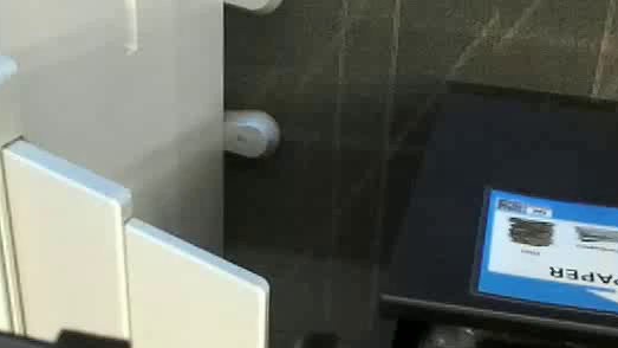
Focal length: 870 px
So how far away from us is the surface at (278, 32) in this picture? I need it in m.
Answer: 1.414
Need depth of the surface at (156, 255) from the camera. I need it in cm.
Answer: 49.0
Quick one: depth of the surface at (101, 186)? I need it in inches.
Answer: 19.9
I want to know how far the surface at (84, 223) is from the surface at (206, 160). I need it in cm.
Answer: 86.8
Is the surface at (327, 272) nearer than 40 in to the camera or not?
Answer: no
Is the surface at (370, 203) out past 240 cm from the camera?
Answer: no
